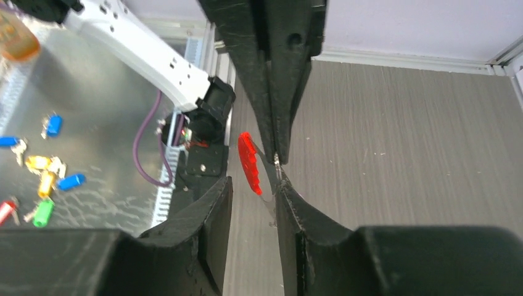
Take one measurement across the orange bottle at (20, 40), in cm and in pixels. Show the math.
Actual span ≈ 8.9 cm
Edge pixels: (20, 20), (20, 61)
Span in pixels = 61 - 20 = 41 px
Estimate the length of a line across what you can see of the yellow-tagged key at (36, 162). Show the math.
Actual span ≈ 4.9 cm
Edge pixels: (25, 162), (50, 162)
Span in pixels = 50 - 25 = 25 px
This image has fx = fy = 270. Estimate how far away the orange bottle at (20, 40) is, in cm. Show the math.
Depth = focal length × actual span / span in pixels = 270 × 8.9 / 41 = 58.6 cm
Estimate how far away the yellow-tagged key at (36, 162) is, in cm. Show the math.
Depth = focal length × actual span / span in pixels = 270 × 4.9 / 25 = 52.9 cm
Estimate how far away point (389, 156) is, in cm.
57.6
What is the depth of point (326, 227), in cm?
7.8
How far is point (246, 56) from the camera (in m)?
0.14
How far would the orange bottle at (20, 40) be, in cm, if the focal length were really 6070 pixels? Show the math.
Depth = focal length × actual span / span in pixels = 6070 × 8.9 / 41 = 1317.6 cm
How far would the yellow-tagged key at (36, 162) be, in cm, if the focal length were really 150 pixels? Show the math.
Depth = focal length × actual span / span in pixels = 150 × 4.9 / 25 = 29.4 cm
